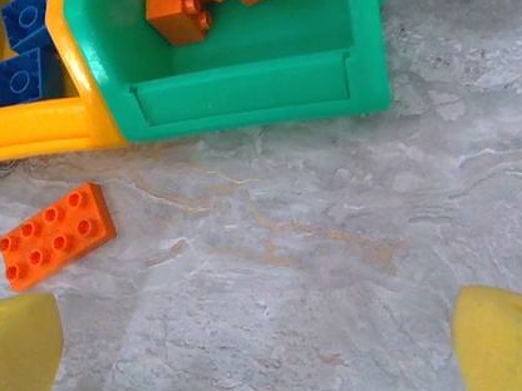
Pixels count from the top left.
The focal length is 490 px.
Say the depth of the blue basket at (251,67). This image doesn't seem to have a blue basket in it.
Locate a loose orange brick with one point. (57,234)
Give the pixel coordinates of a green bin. (250,93)
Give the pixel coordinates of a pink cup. I can't spot any pink cup.
